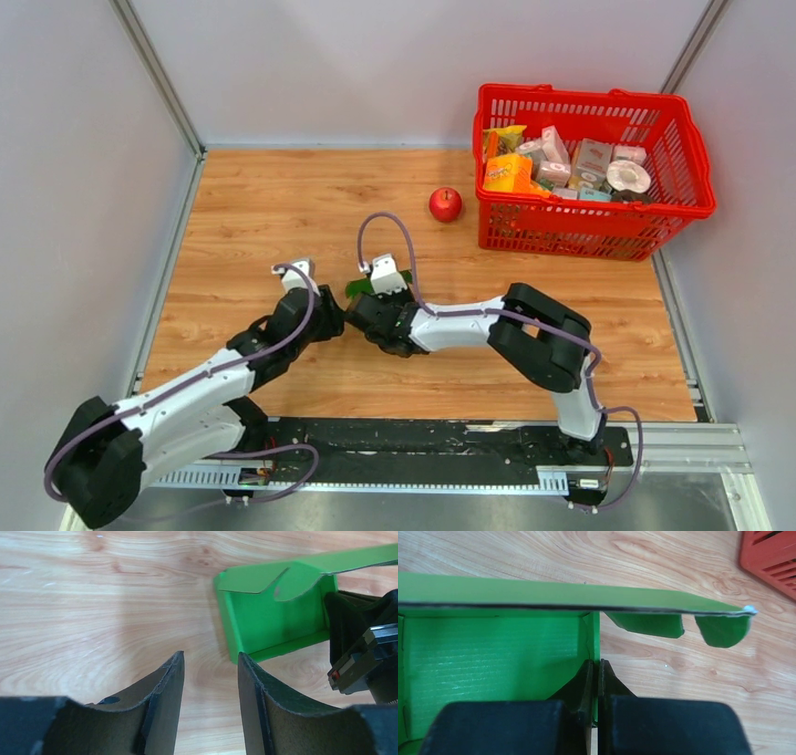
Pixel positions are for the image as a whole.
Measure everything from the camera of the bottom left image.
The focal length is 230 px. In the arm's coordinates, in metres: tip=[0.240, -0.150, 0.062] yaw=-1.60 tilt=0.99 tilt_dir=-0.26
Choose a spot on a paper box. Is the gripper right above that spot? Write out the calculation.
Paper box: at (272, 620)
Spot straight below the gripper: (189, 652)
Gap right in the picture: about 0.085 m
Gap up in the picture: about 0.033 m
Picture right, in the arm's axes = (cos(yaw), sin(yaw)) = (cos(-1.60), sin(-1.60)) = (-0.029, -1.000)
Picture up, in the arm's axes = (-sin(yaw), cos(yaw)) = (1.000, -0.029)
Move = gap right * picture right + gap up * picture up = 0.085 * (-0.029, -1.000) + 0.033 * (1.000, -0.029) = (0.031, -0.086) m
Target = tip + move = (0.240, -0.150) + (0.031, -0.086) = (0.271, -0.236) m
Distance to move = sqrt(0.031^2 + (-0.086)^2) = 0.091 m
Lined up (within 0.02 m)? 0.091 >= 0.02, so no
